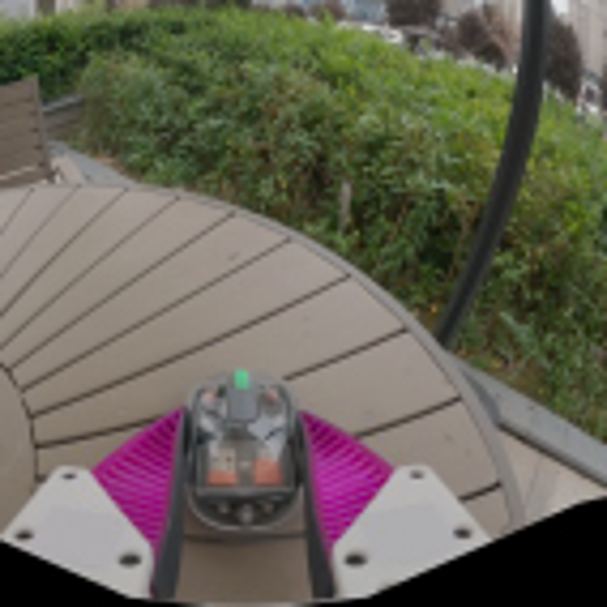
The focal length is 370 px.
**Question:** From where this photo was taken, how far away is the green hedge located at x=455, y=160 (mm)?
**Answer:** around 1202 millimetres

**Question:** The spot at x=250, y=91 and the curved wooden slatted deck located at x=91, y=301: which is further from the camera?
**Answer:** the spot at x=250, y=91

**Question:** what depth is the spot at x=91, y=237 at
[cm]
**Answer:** around 33 centimetres

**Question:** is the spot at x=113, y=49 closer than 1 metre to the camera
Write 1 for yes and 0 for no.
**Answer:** 0

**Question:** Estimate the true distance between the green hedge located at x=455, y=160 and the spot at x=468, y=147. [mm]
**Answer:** around 111 millimetres

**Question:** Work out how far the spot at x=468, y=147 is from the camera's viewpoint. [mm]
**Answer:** around 1231 millimetres

